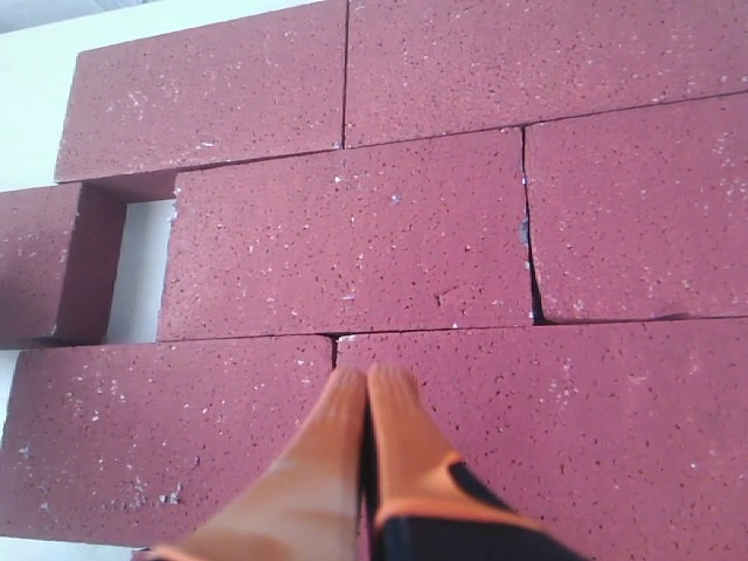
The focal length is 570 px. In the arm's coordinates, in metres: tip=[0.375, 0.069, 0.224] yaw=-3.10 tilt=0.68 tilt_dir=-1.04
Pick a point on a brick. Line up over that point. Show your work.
Brick: pixel (605, 429)
Spot straight below the gripper: (497, 402)
Offset right in the image: about 0.051 m
Offset up in the image: about -0.011 m
Image right, in the arm's axes = (cos(yaw), sin(yaw)) = (cos(-3.10), sin(-3.10)) = (-0.999, -0.042)
Image up, in the arm's axes = (-sin(yaw), cos(yaw)) = (0.042, -0.999)
Move = offset right * image right + offset up * image up = 0.051 * (-0.999, -0.042) + (-0.011) * (0.042, -0.999) = (-0.051, 0.009) m
Target = tip + move = (0.375, 0.069) + (-0.051, 0.009) = (0.324, 0.078) m
Distance to move = sqrt((-0.051)^2 + 0.009^2) = 0.052 m
Lined up before moving (within 0.02 m)? 0.052 >= 0.02, so no
